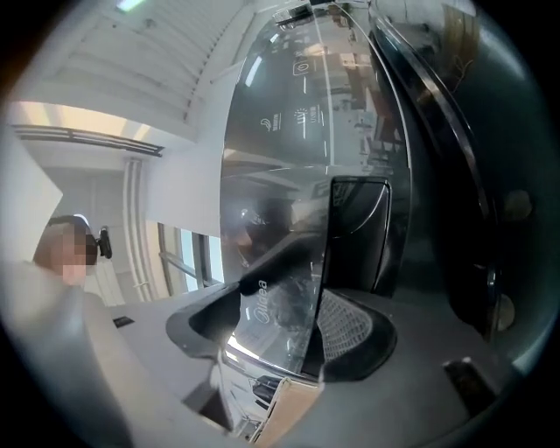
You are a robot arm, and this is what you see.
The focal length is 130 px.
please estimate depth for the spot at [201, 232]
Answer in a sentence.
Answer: In this image, the depth of the spot at [201, 232] is roughly 146.6 cm.
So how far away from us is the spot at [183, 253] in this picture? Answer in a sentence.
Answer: Measured from the camera, the spot at [183, 253] is 224.1 cm away.
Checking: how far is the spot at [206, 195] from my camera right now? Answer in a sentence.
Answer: The distance from the camera to the spot at [206, 195] is 138.9 cm.
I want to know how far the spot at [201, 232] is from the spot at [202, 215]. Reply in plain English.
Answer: Straight-line distance, the spot at [201, 232] to the spot at [202, 215]: 20.6 cm.
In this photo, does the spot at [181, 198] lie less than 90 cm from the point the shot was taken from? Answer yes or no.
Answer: no
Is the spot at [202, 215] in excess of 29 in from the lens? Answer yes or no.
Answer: yes
